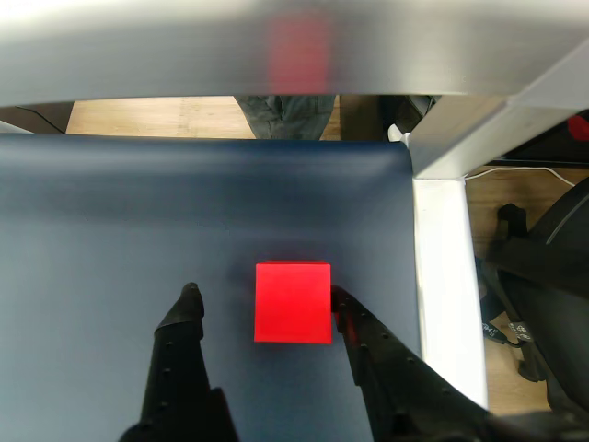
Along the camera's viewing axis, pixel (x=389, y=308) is 19.4 centimetres out.
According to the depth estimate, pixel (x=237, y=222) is 20.4 centimetres from the camera.
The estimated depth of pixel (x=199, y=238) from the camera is 20.3 centimetres.
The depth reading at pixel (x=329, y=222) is 20.3 centimetres.
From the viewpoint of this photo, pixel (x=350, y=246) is 20.1 centimetres away.
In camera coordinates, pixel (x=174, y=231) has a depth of 20.4 centimetres.
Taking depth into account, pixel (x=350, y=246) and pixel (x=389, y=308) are 3.6 centimetres apart.
